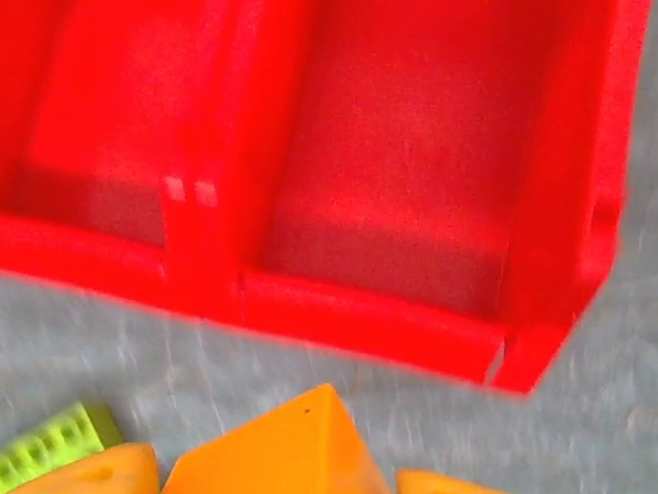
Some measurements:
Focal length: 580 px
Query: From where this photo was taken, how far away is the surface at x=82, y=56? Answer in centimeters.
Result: Around 26.4 cm.
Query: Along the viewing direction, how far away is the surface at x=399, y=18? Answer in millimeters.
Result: Around 255 mm.
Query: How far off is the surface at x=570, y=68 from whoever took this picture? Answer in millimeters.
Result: Around 210 mm.
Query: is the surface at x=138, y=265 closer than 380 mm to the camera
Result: Yes.
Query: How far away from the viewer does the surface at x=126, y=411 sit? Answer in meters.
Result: Around 0.243 m.
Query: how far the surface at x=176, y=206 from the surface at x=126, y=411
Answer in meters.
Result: Around 0.115 m.
